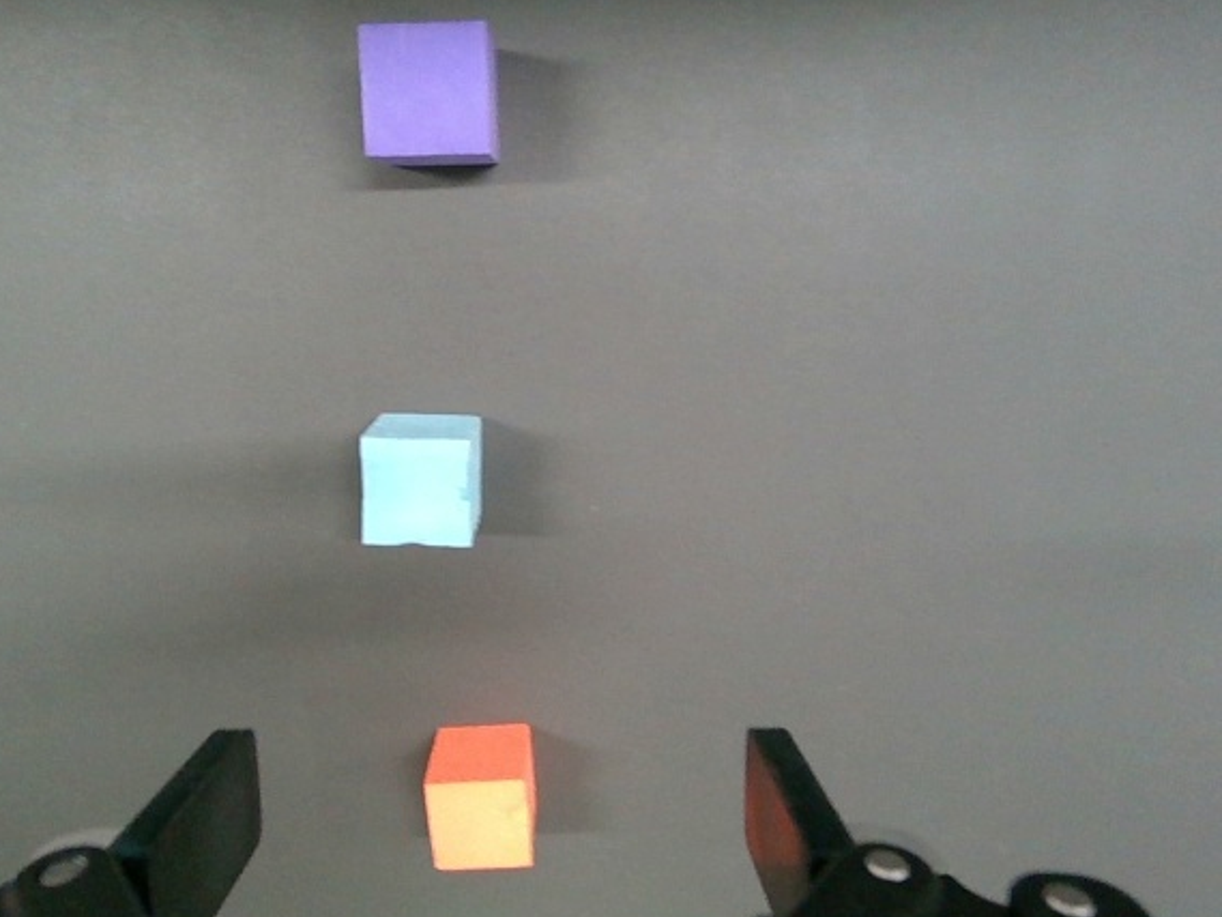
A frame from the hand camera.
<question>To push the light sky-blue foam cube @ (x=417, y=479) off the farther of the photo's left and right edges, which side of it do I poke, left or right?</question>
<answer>left</answer>
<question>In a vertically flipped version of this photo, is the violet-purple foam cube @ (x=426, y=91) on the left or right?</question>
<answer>left</answer>
